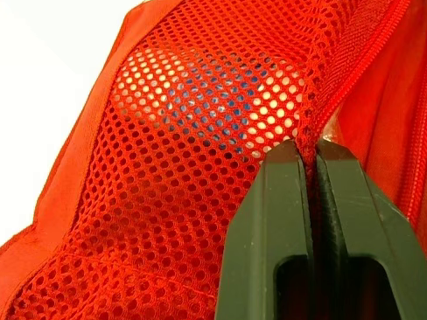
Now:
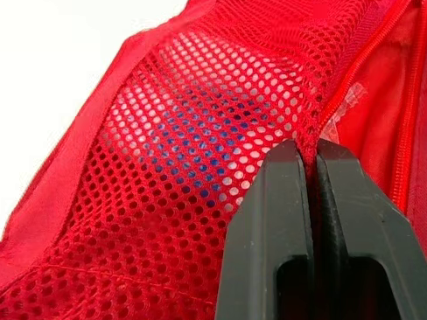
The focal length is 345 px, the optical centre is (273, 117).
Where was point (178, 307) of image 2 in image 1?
moved
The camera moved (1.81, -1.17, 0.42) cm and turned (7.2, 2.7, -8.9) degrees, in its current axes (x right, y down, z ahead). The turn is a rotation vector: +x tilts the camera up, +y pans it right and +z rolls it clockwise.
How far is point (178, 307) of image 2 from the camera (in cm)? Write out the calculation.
Same point in image 1: it moved, so can't triangulate
Estimated depth ≈ 8.3 cm
